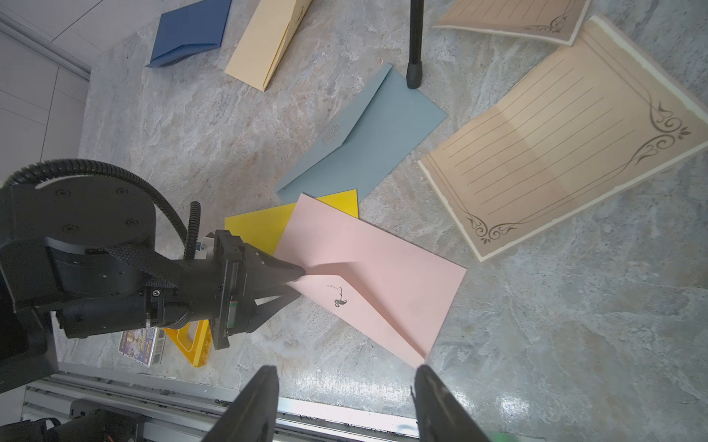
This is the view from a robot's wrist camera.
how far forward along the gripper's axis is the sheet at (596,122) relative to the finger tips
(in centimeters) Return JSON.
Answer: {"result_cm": 19.0}
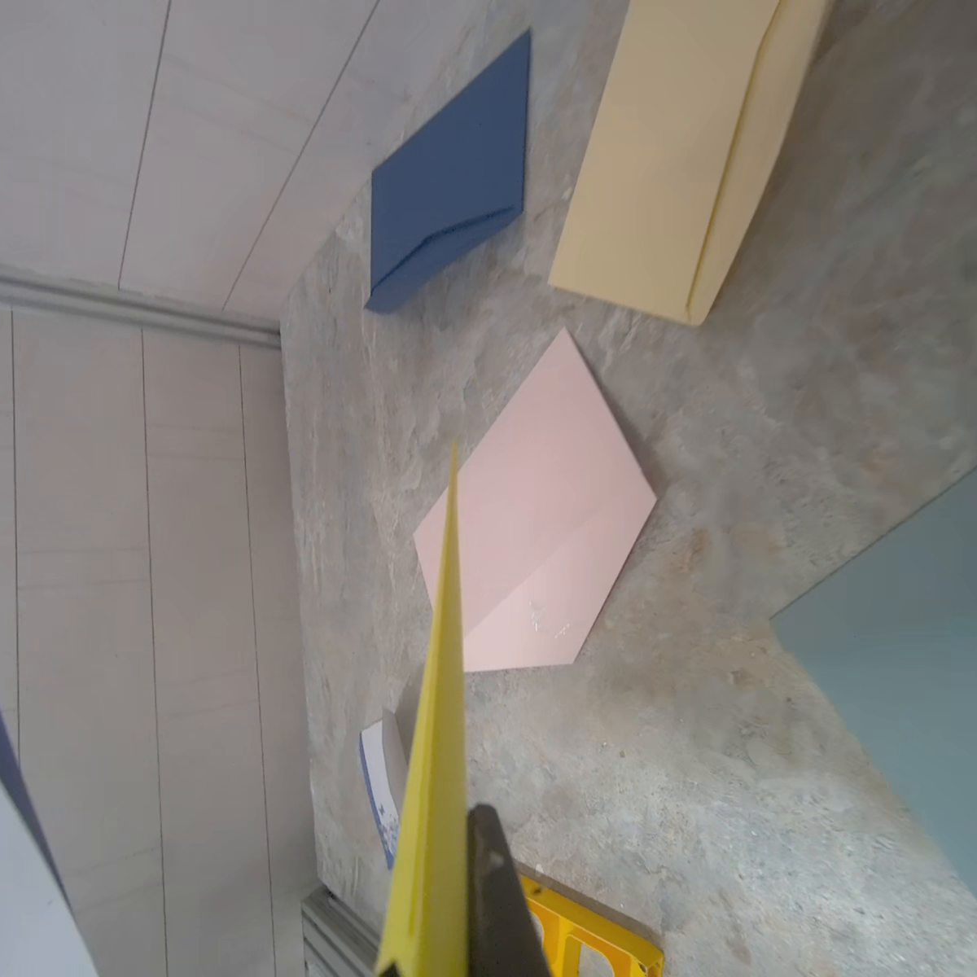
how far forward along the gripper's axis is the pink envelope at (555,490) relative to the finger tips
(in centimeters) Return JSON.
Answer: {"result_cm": 26.7}
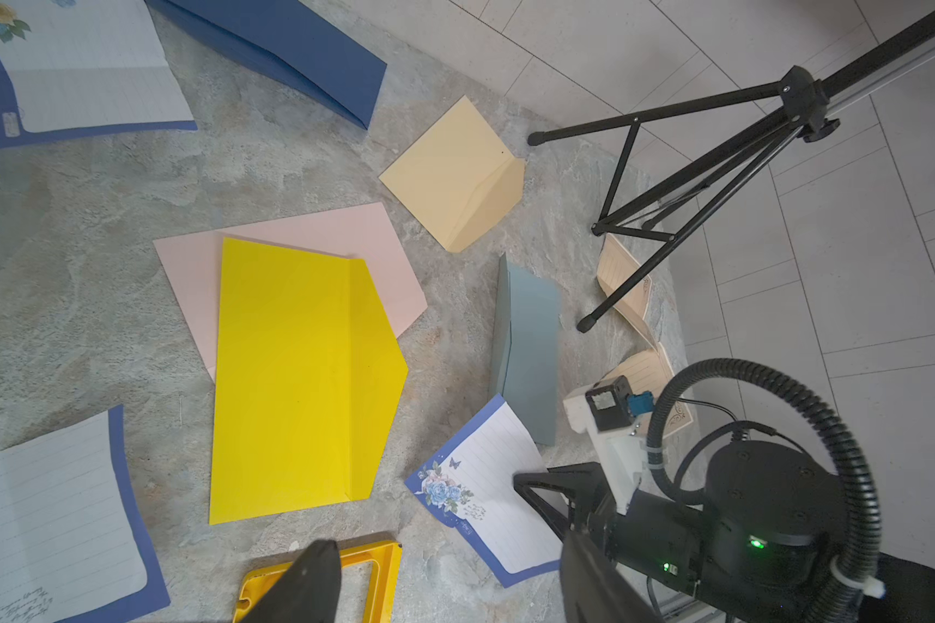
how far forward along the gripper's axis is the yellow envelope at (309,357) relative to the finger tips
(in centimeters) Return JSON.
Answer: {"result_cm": 23.2}
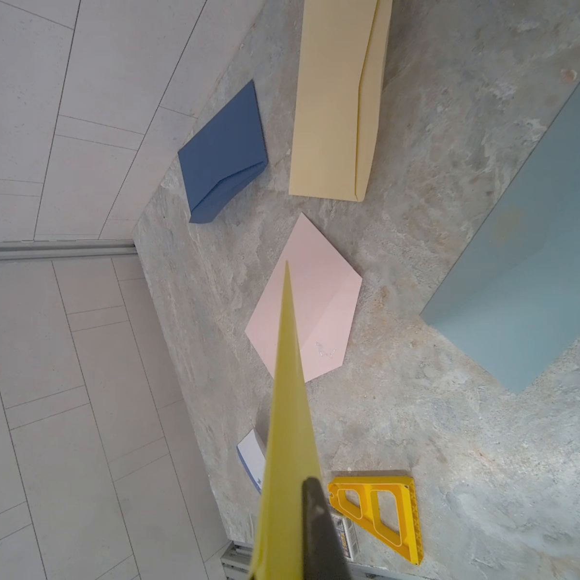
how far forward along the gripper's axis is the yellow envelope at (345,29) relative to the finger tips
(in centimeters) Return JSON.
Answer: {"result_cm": 38.5}
